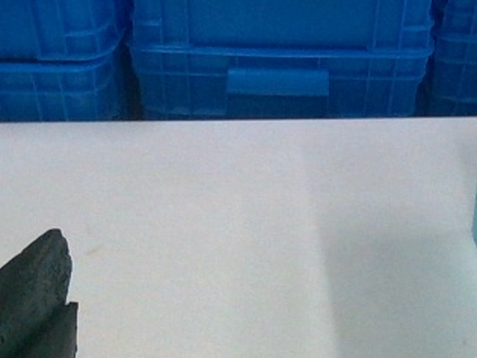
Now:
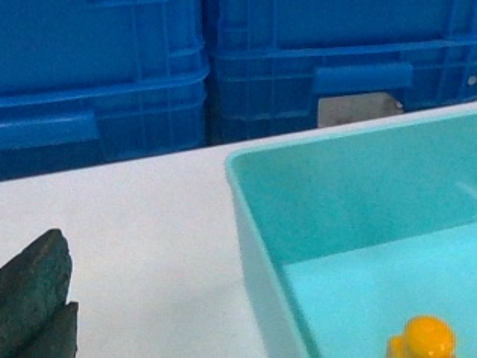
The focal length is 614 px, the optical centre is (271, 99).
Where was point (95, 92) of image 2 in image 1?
[333, 54]
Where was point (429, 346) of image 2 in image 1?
out of view
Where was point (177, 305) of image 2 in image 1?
[412, 241]
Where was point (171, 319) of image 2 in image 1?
[407, 251]
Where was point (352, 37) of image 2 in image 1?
out of view
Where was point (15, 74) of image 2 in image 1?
[269, 30]
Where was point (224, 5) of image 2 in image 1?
out of view
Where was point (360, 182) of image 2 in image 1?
out of view
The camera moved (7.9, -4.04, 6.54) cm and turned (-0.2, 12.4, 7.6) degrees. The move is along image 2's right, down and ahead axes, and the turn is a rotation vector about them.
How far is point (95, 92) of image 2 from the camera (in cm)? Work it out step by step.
Same point in image 1: (333, 54)
Lens distortion: small
Without the rotation = (333, 54) rotated by (0.2, -12.4, -7.6) degrees = (193, 53)
Disparity in x = 193 - 95 = 98 px
Pixels from centre = 193 - 271 = -78 px
Depth = (focal length * move right - pixels from centre * move ahead) / disparity = (614 * 7.9 - (-78) * 6.54) / 98 = (4850.6 - (-510.12)) / 98 = 5360.72 / 98 = 54.7 cm
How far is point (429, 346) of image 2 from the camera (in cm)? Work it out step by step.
Same point in image 1: out of view, so can't triangulate
Depth ~ 30.2 cm
